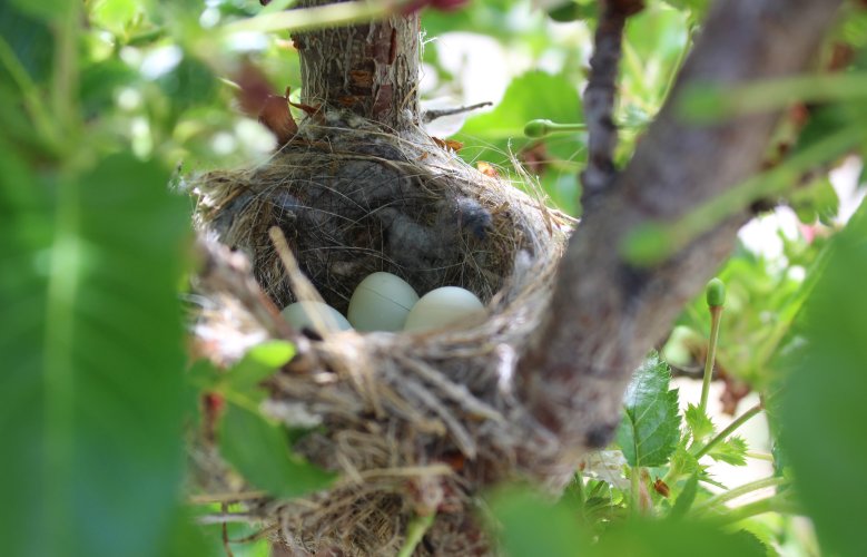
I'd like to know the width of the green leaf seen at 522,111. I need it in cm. 2.5 centimetres
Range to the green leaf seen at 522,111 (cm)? 38.4 centimetres
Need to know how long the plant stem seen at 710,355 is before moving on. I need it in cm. 2.4 centimetres
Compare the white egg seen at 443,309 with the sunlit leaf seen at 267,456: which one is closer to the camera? The sunlit leaf
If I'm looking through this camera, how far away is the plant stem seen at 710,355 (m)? 0.298 metres
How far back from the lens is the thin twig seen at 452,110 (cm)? 36.2 centimetres
